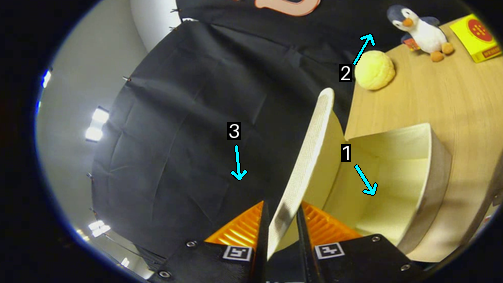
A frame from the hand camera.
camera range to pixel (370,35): 49 centimeters.
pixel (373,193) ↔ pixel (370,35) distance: 81 centimeters.
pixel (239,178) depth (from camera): 87 centimeters.
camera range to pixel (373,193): 34 centimeters.
